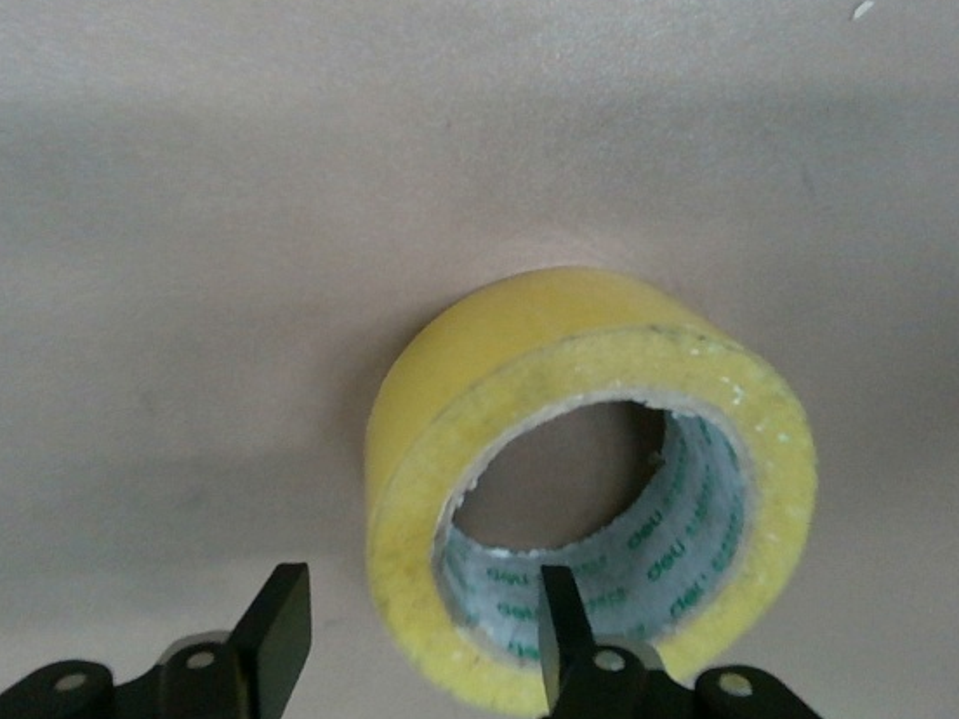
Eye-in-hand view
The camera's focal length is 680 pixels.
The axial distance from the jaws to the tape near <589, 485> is 47 mm.
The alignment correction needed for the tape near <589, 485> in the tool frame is 49 mm right and 22 mm up.
